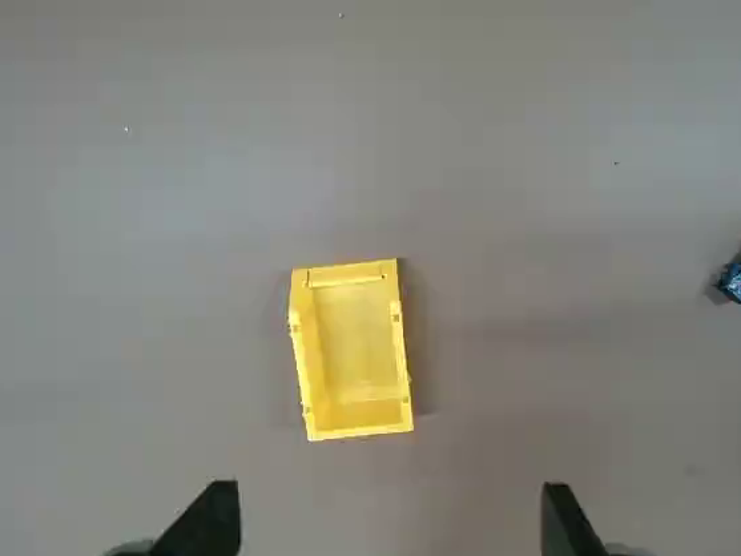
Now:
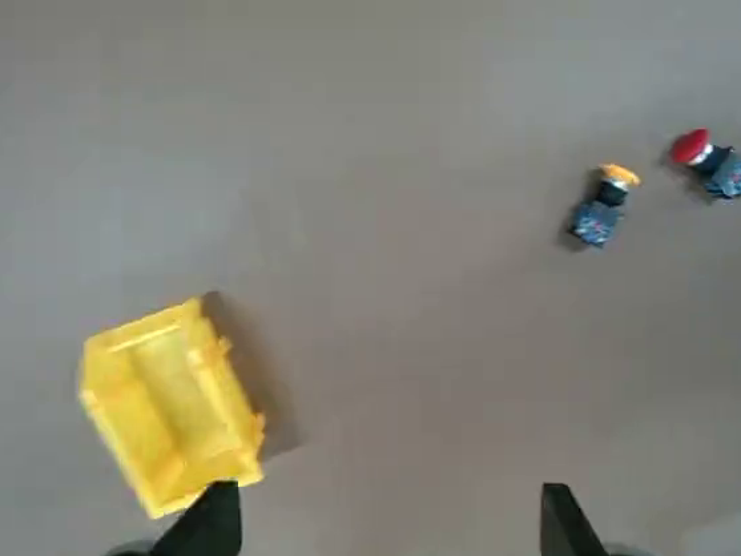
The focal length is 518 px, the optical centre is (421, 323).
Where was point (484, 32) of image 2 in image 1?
[697, 103]
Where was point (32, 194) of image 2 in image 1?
[291, 138]
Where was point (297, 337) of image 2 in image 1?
[466, 315]
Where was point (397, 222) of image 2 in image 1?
[580, 240]
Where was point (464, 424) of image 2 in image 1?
[582, 431]
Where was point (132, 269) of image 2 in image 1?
[349, 221]
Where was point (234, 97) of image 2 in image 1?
[482, 102]
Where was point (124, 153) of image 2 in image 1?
[377, 124]
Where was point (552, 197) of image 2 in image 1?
[712, 252]
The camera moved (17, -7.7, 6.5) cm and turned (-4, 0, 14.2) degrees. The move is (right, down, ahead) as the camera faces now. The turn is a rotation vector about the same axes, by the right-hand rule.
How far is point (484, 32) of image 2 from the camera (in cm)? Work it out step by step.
Match in image 1: (697, 103)
Lens distortion: small
Corrected for the turn = (697, 103) rotated by (4, 0, -14.2) degrees = (638, -5)
Parallax in x = 638 - 484 = 154 px
Pixels from centre = 638 - 421 = 217 px
Depth = (focal length * move right - pixels from centre * move ahead) / parallax = (518 * 17 - 217 * 6.5) / 154 = (8806 - 1410.5) / 154 = 7395.5 / 154 = 48.0 cm
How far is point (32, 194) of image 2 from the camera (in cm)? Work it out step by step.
Match in image 1: (291, 138)
Lens distortion: small
Corrected for the turn = (291, 138) rotated by (4, 0, -14.2) degrees = (241, 136)
Parallax in x = 241 - 32 = 209 px
Pixels from centre = 241 - 421 = -180 px
Depth = (focal length * move right - pixels from centre * move ahead) / parallax = (518 * 17 - (-180) * 6.5) / 209 = (8806 - (-1170)) / 209 = 9976 / 209 = 47.7 cm
